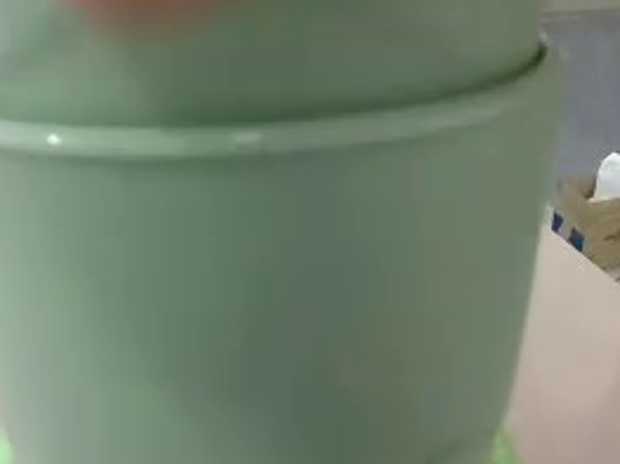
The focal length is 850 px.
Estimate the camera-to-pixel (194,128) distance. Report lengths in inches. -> 2.8 inches.
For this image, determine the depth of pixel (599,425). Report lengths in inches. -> 18.1 inches.
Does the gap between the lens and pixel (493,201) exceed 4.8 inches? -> No.
